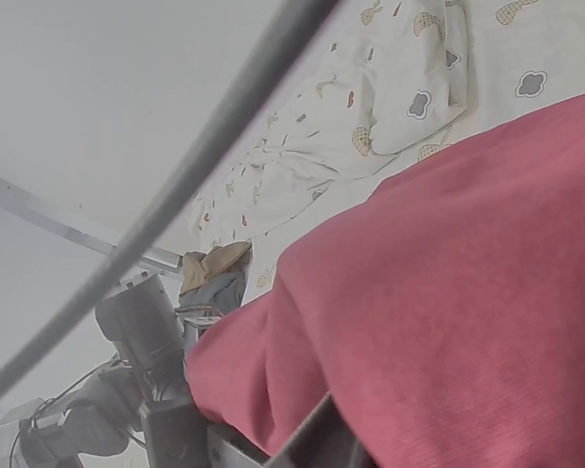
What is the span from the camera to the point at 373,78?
671mm

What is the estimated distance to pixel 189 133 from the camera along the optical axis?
4.906 ft

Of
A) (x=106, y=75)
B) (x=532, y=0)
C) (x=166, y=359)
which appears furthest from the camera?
(x=106, y=75)

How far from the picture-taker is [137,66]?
4.029 ft

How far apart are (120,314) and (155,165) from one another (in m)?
1.634

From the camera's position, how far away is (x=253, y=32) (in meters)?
1.053

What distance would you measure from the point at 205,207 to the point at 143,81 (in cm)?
64.1

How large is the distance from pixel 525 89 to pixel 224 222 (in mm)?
1318

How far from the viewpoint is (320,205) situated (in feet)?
2.582

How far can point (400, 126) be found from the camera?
48.5cm

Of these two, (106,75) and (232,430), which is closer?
(232,430)

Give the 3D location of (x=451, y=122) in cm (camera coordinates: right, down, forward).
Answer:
(22.4, -16.0, 44.0)

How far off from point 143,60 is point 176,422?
1347mm

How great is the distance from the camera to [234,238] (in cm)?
143.5

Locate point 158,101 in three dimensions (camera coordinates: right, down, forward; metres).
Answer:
(-0.573, -0.512, 1.372)

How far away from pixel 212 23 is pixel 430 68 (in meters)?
0.898

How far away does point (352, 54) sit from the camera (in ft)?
2.682

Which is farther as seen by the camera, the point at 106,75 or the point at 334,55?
the point at 106,75

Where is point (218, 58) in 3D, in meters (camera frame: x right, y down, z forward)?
(-0.295, -0.605, 1.165)

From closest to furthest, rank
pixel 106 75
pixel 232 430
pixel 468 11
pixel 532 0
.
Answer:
1. pixel 232 430
2. pixel 532 0
3. pixel 468 11
4. pixel 106 75

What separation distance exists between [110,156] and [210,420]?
180.2 cm

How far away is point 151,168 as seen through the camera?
1763mm

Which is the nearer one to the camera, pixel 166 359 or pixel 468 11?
pixel 166 359
